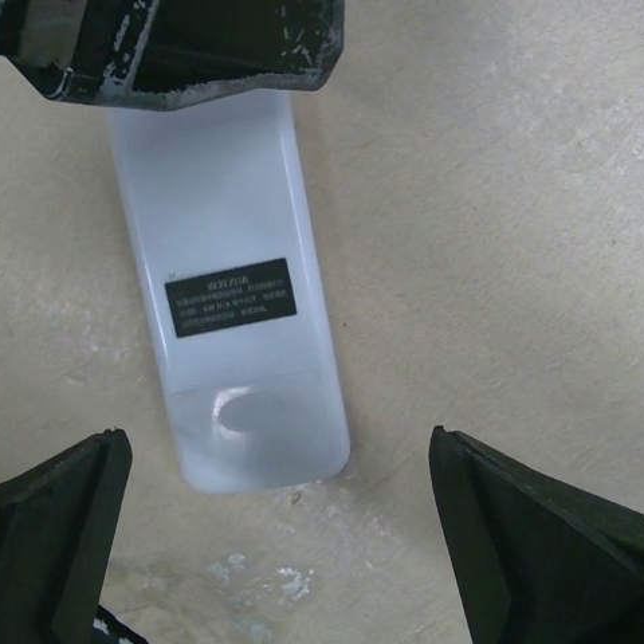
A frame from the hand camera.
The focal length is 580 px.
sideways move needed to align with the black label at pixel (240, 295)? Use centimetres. Left 1.1 centimetres
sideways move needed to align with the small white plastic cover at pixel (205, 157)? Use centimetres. Left 2.1 centimetres
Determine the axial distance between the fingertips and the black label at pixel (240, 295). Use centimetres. 4.2 centimetres
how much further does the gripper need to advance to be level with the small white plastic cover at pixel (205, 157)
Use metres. 0.067 metres
